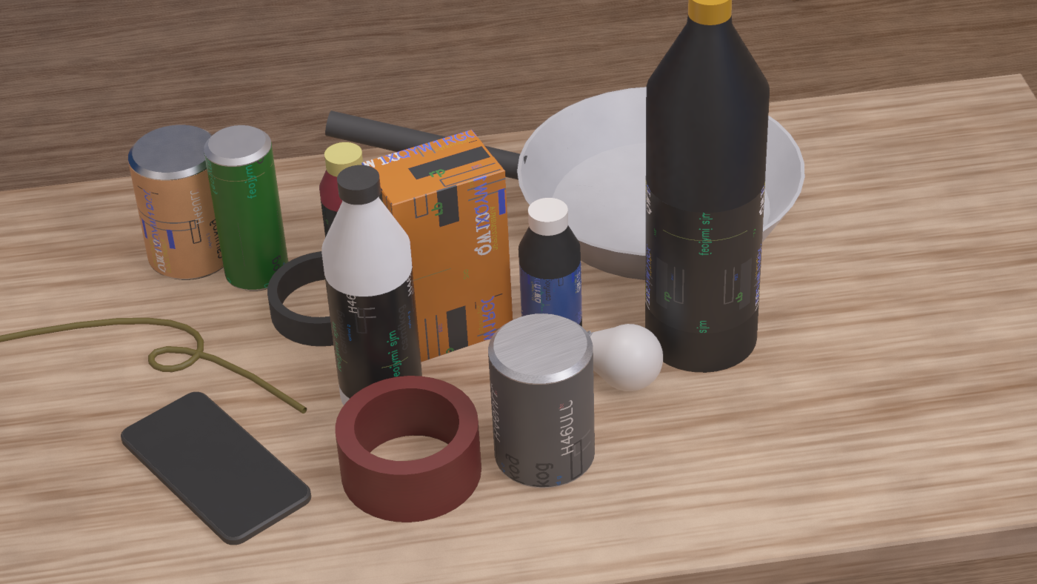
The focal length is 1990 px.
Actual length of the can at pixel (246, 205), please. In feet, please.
Approx. 0.5 ft.

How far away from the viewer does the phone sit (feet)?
Approx. 4.8 ft.

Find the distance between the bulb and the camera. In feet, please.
Approx. 4.9 ft.

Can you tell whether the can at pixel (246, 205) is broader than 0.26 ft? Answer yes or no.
No.

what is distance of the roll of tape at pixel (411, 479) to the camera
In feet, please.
Approx. 4.6 ft.

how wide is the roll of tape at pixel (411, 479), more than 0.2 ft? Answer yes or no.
Yes.

